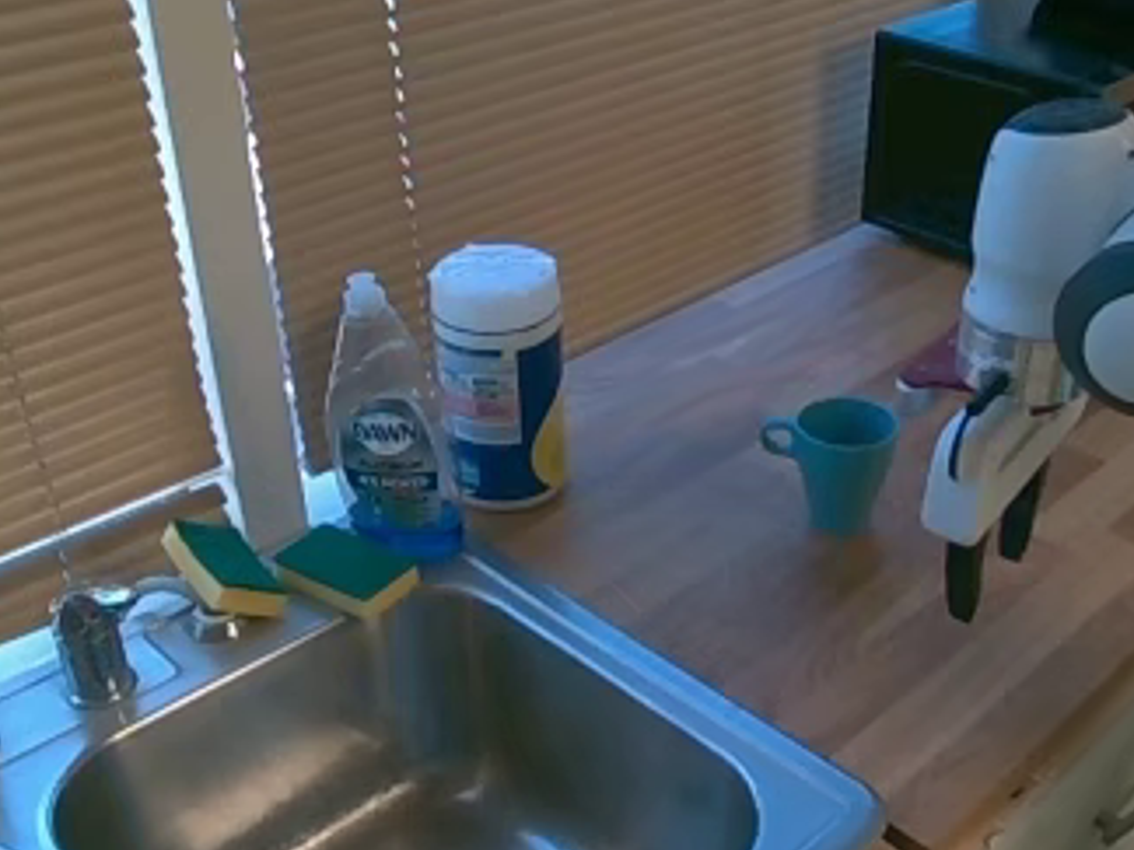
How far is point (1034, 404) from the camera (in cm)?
87.5
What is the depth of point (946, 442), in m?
0.860
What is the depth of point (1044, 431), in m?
0.935
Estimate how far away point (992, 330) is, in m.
0.864
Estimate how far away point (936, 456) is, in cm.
86.5
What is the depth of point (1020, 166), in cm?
81.0
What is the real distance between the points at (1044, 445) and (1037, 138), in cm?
23.4
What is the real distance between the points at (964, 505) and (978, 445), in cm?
3.9
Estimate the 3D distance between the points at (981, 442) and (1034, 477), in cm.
16.0
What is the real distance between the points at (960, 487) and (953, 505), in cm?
1.3
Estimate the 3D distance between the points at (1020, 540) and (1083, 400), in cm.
11.1
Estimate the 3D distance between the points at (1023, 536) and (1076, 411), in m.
0.101
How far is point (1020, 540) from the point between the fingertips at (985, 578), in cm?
4.3
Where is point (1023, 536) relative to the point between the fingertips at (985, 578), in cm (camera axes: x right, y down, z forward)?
3.1, -2.9, 1.4
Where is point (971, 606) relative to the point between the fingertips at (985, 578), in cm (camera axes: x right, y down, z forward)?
-2.1, 1.4, -4.4
